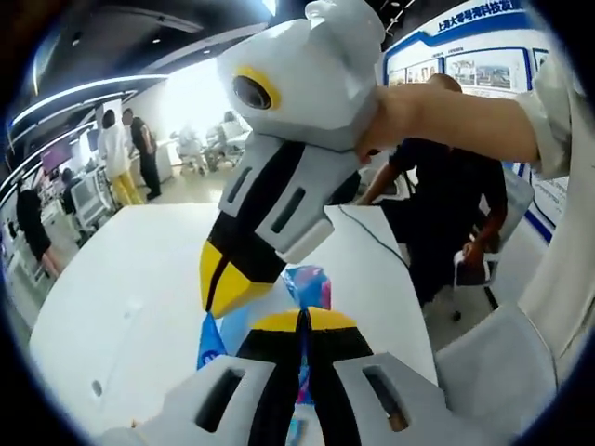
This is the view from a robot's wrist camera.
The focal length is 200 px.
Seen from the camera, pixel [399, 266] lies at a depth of 392 mm.
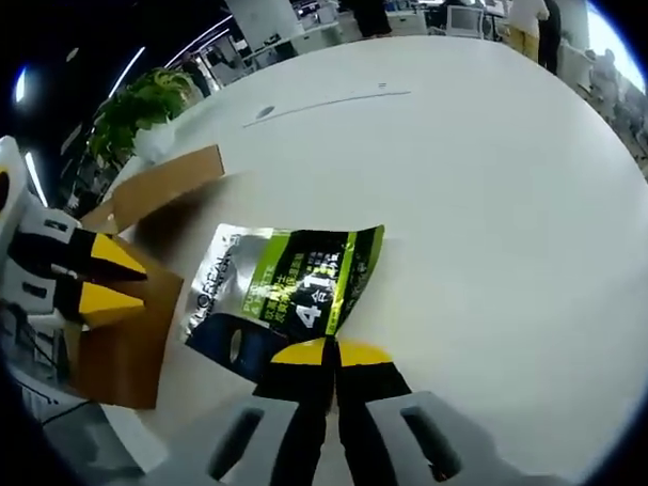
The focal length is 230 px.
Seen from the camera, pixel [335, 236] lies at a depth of 160 mm.
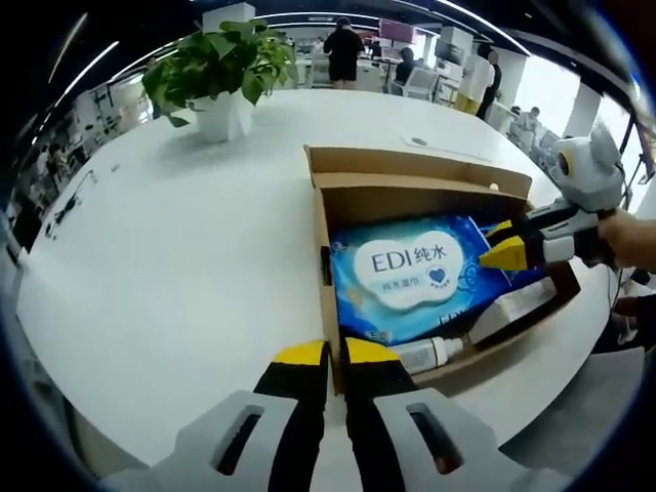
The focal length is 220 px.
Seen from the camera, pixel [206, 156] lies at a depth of 385 mm.
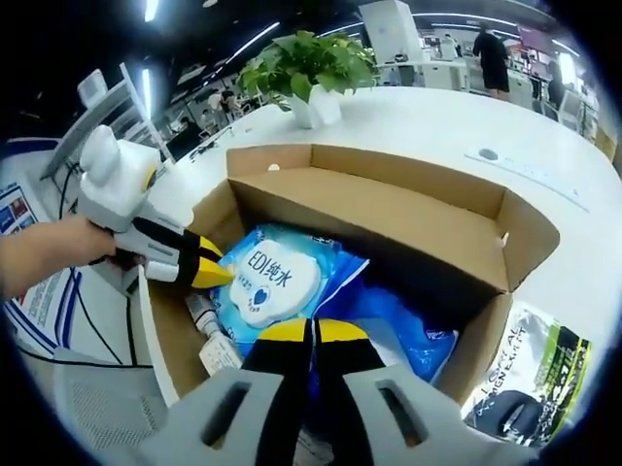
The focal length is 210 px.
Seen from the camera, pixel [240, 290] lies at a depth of 171 mm.
